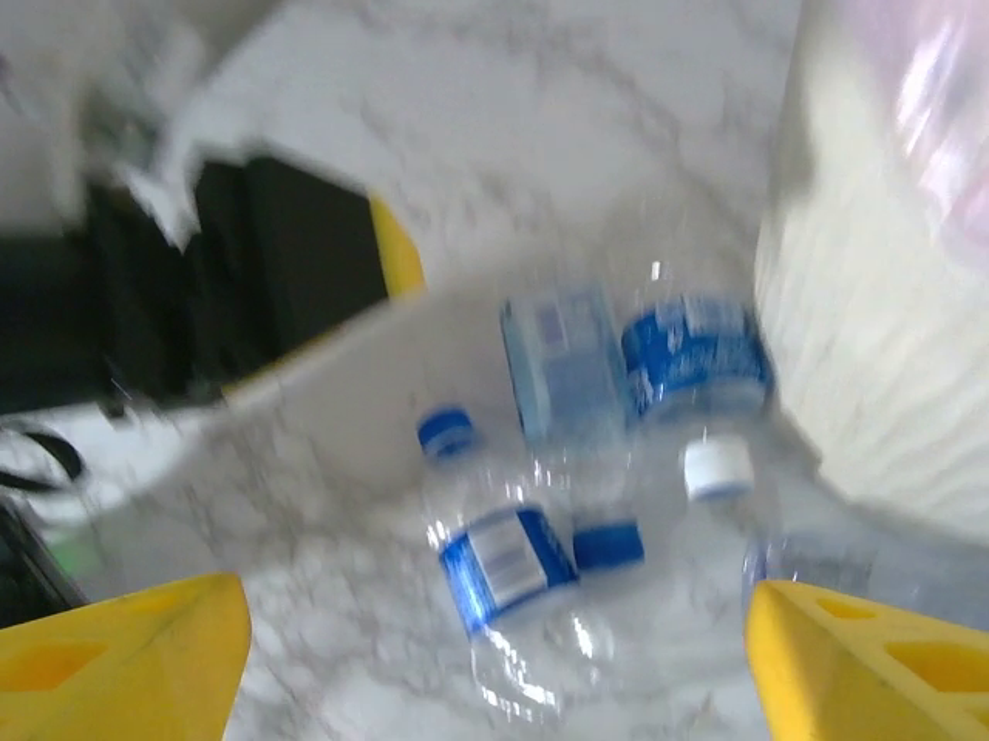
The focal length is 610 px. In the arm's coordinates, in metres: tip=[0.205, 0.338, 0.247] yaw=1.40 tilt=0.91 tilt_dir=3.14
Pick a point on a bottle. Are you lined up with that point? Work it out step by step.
Bottle: at (541, 644)
Spot straight below the gripper: (598, 657)
Error right in the picture ~ -0.027 m
Error up in the picture ~ 0.006 m
Picture right, in the arm's axes = (cos(yaw), sin(yaw)) = (cos(1.40), sin(1.40)) = (0.170, 0.985)
Picture up, in the arm's axes = (-sin(yaw), cos(yaw)) = (-0.985, 0.170)
Move = error right * picture right + error up * picture up = -0.027 * (0.170, 0.985) + 0.006 * (-0.985, 0.170) = (-0.011, -0.026) m
Goal = tip + move = (0.205, 0.338) + (-0.011, -0.026) = (0.194, 0.312) m
Distance to move = sqrt((-0.011)**2 + (-0.026)**2) = 0.028 m
Lined up (within 0.02 m)? 0.028 >= 0.02, so no
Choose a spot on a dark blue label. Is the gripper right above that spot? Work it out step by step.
Dark blue label: at (506, 559)
Spot straight below the gripper: (598, 657)
Error right in the picture ~ -0.034 m
Error up in the picture ~ 0.038 m
Picture right, in the arm's axes = (cos(yaw), sin(yaw)) = (cos(1.40), sin(1.40)) = (0.170, 0.985)
Picture up, in the arm's axes = (-sin(yaw), cos(yaw)) = (-0.985, 0.170)
Move = error right * picture right + error up * picture up = -0.034 * (0.170, 0.985) + 0.038 * (-0.985, 0.170) = (-0.043, -0.027) m
Goal = tip + move = (0.205, 0.338) + (-0.043, -0.027) = (0.162, 0.311) m
Distance to move = sqrt((-0.043)**2 + (-0.027)**2) = 0.051 m
Lined up (within 0.02 m)? 0.051 >= 0.02, so no
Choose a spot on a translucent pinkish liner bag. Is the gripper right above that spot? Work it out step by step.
Translucent pinkish liner bag: at (924, 45)
Spot straight below the gripper: (598, 657)
Error right in the picture ~ 0.080 m
Error up in the picture ~ 0.093 m
Picture right, in the arm's axes = (cos(yaw), sin(yaw)) = (cos(1.40), sin(1.40)) = (0.170, 0.985)
Picture up, in the arm's axes = (-sin(yaw), cos(yaw)) = (-0.985, 0.170)
Move = error right * picture right + error up * picture up = 0.080 * (0.170, 0.985) + 0.093 * (-0.985, 0.170) = (-0.078, 0.095) m
Goal = tip + move = (0.205, 0.338) + (-0.078, 0.095) = (0.127, 0.433) m
Distance to move = sqrt((-0.078)**2 + 0.095**2) = 0.123 m
Lined up (within 0.02 m)? 0.123 >= 0.02, so no
